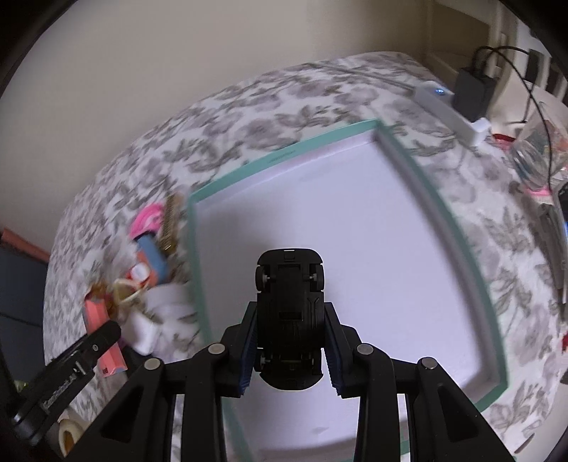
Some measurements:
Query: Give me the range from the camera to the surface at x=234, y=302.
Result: 7.7 inches
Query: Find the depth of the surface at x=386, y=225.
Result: 7.1 inches
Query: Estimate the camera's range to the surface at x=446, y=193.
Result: 6.8 inches
